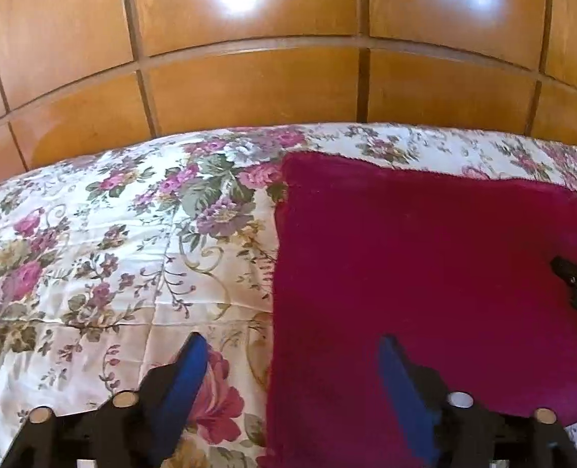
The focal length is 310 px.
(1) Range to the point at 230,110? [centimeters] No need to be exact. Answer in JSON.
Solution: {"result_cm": 54}
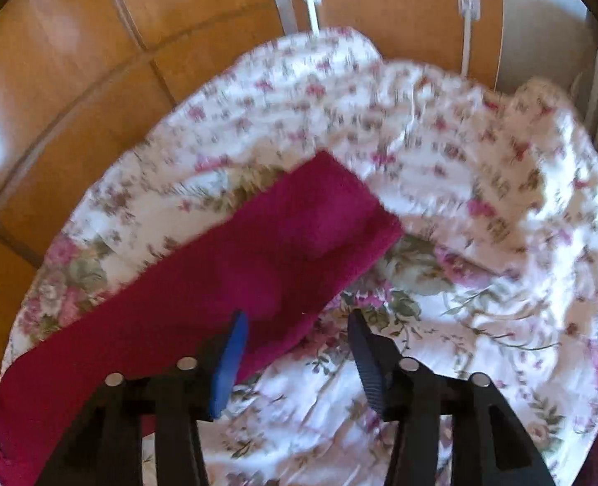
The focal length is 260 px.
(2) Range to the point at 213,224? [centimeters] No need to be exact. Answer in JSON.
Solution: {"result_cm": 21}
